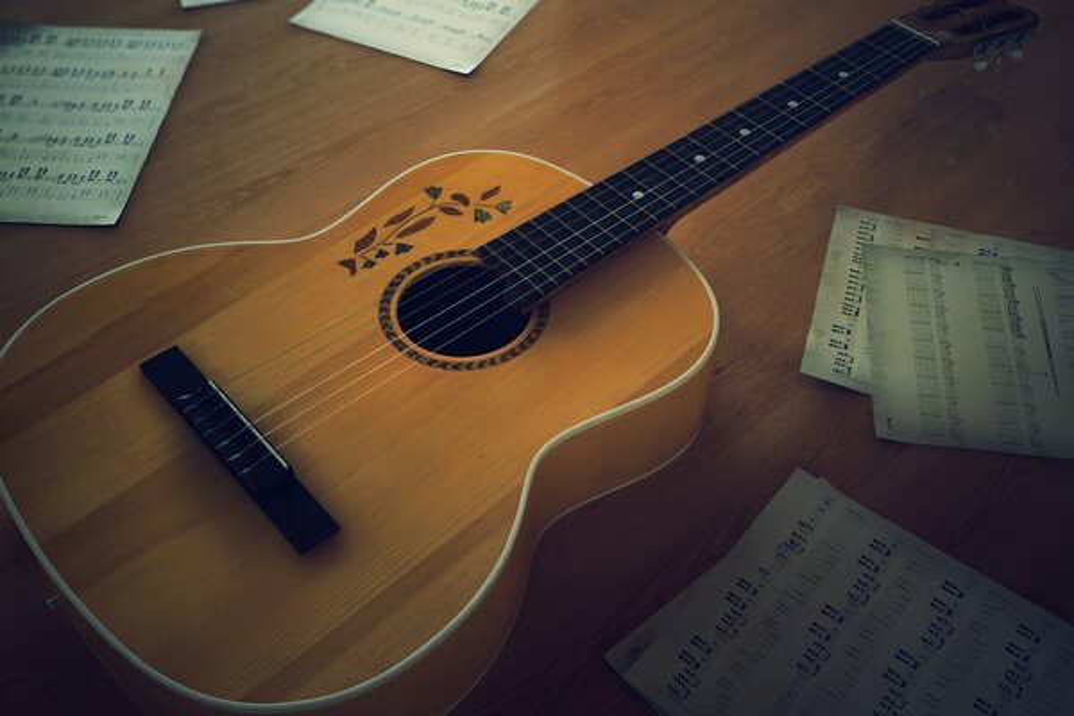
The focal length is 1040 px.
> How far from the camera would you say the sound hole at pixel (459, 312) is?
78.6 cm.
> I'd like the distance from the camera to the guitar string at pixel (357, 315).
77.5 cm.
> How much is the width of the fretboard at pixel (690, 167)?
5.1 cm.
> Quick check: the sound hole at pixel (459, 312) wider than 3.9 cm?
Yes.
